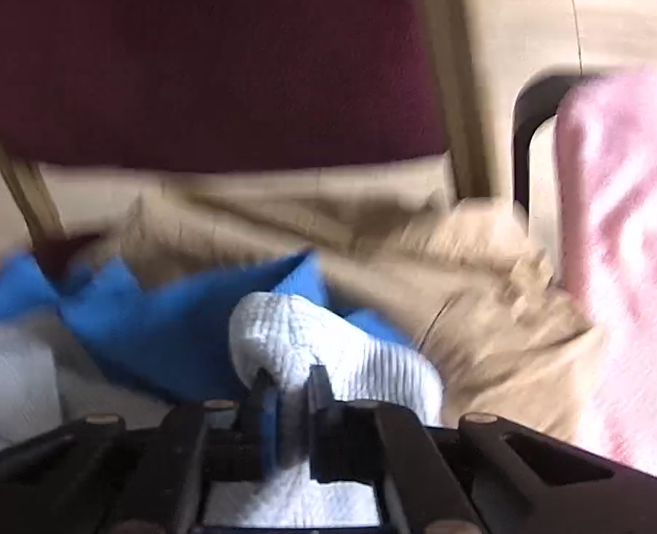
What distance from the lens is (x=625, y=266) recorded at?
10.09 inches

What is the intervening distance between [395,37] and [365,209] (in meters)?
0.07

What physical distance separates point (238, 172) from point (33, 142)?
0.15 m

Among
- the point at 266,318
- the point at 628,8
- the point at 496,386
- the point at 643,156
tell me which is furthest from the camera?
the point at 628,8

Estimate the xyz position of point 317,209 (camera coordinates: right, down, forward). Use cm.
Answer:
(-0.5, -2.4, 22.9)

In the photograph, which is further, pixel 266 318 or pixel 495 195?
pixel 495 195

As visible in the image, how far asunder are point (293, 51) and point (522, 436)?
17.1 cm

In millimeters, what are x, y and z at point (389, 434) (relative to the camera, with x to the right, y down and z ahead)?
(10, 28, 86)

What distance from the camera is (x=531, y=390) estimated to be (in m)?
0.17

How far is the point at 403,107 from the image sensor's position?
0.21m

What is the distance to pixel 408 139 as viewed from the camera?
0.21 meters

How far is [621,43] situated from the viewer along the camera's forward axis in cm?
89.4

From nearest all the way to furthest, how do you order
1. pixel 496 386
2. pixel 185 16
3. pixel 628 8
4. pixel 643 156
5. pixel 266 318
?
pixel 266 318
pixel 496 386
pixel 185 16
pixel 643 156
pixel 628 8

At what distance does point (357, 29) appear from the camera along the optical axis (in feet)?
0.62

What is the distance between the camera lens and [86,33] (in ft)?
0.74

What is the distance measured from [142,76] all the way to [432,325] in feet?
0.57

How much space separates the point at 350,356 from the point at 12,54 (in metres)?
0.26

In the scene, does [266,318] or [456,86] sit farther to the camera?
[456,86]

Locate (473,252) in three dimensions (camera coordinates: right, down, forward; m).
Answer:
(0.059, -0.006, 0.211)

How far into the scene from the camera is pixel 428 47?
0.19m

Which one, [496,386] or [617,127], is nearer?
[496,386]

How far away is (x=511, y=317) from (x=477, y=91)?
0.285 feet

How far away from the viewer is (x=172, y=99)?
23.6cm
